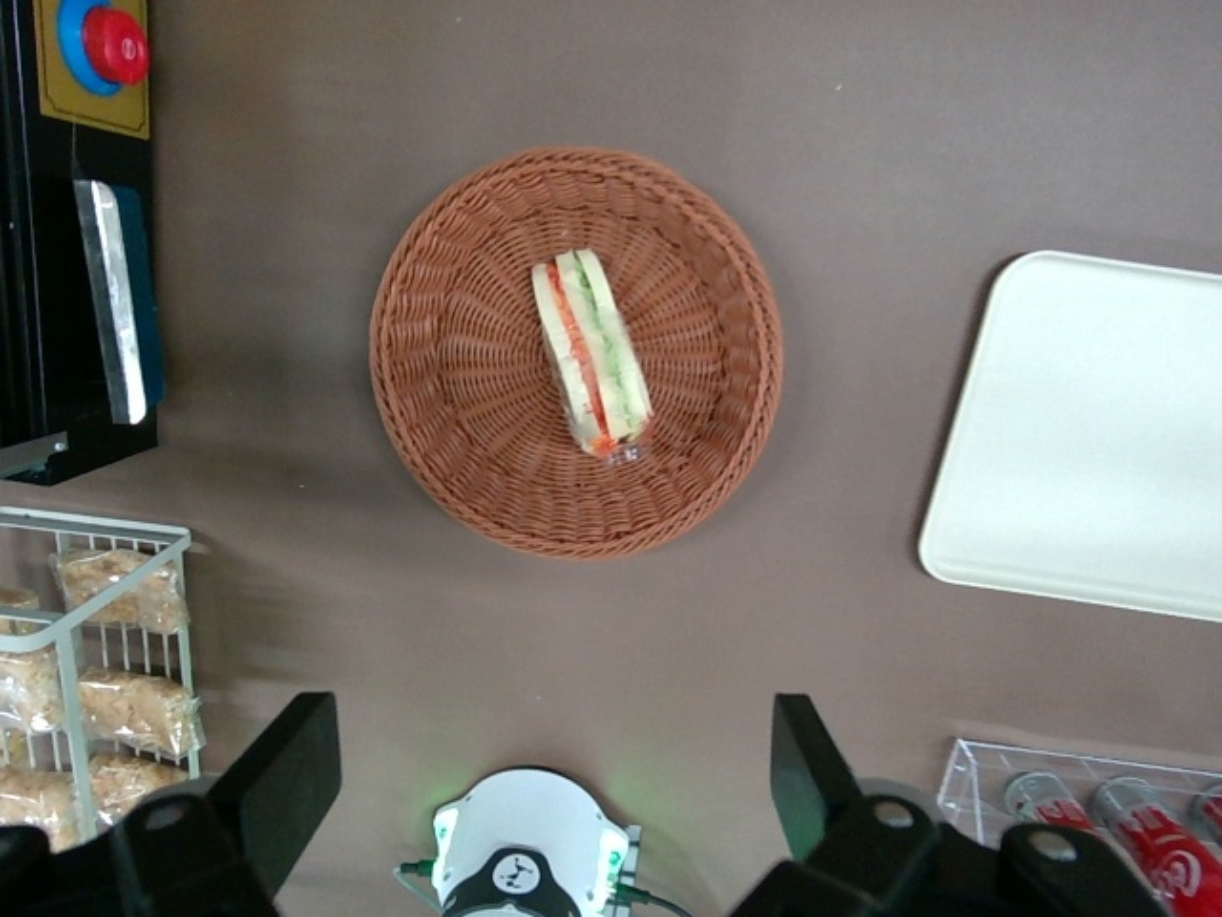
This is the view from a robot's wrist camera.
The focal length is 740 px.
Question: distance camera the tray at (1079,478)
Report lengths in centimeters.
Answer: Its depth is about 58.2 cm.

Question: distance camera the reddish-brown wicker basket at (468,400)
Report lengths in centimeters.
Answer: Its depth is about 58.0 cm.

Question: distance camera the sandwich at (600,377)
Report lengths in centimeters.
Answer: Its depth is about 47.5 cm.

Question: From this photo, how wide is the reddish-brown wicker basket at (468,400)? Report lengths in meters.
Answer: My estimate is 0.290 m.

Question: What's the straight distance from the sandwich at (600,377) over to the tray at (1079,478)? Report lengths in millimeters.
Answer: Just about 397 mm.

